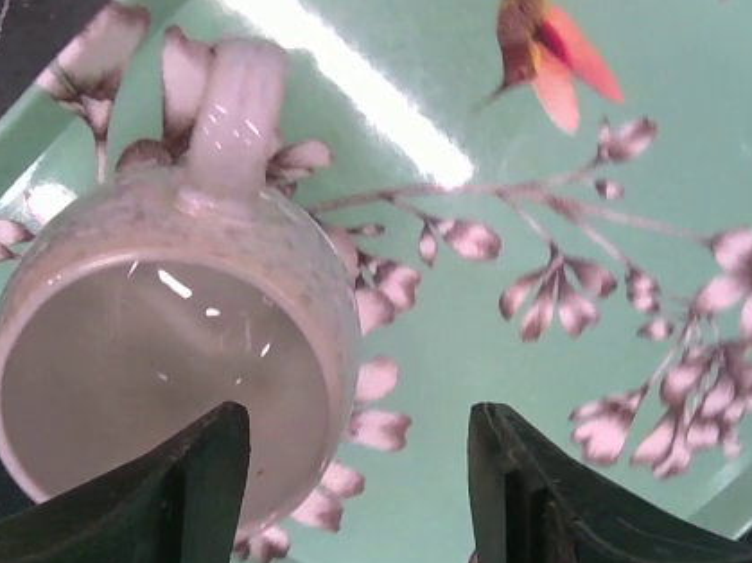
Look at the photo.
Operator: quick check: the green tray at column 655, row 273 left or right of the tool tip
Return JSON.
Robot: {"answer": "right"}
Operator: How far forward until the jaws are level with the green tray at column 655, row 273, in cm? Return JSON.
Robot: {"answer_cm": 10.4}
